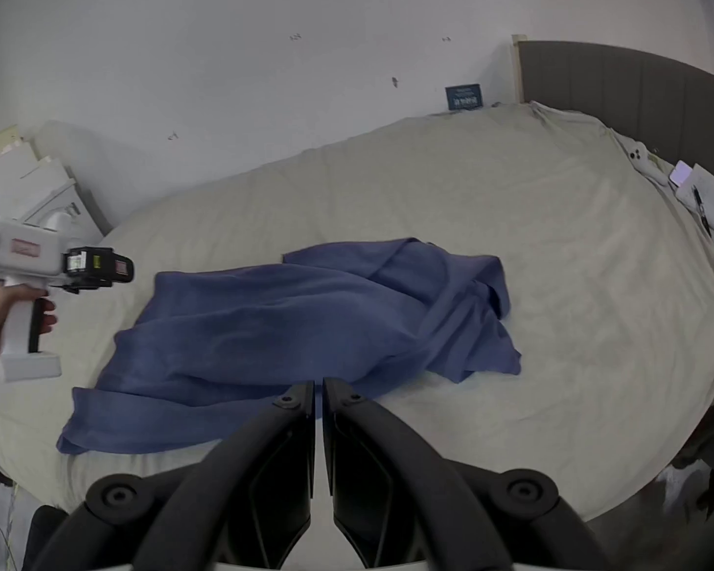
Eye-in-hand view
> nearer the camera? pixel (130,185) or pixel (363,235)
pixel (363,235)
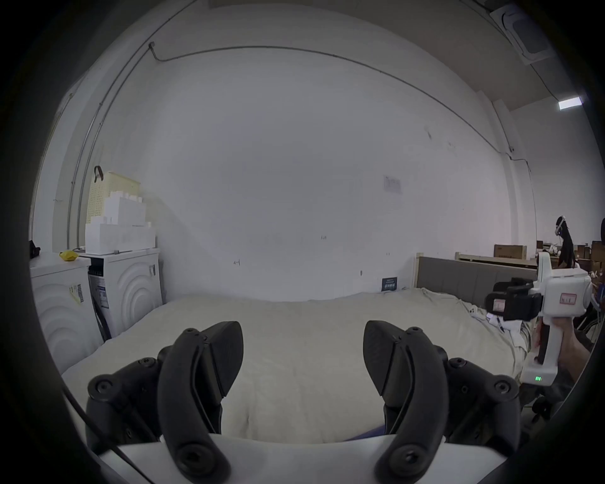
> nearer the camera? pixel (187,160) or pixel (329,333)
pixel (329,333)
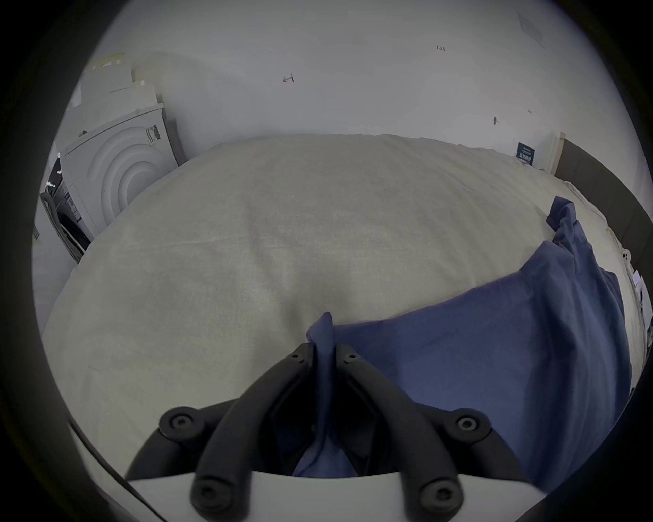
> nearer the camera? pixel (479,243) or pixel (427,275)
pixel (427,275)
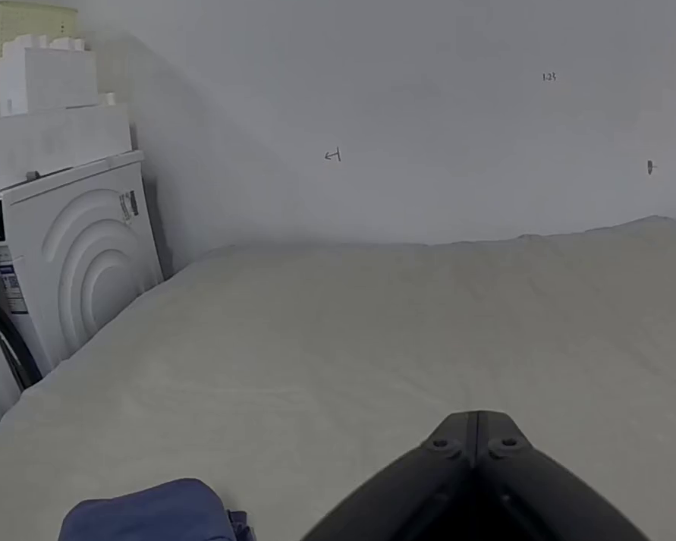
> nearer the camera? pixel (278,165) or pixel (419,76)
pixel (419,76)
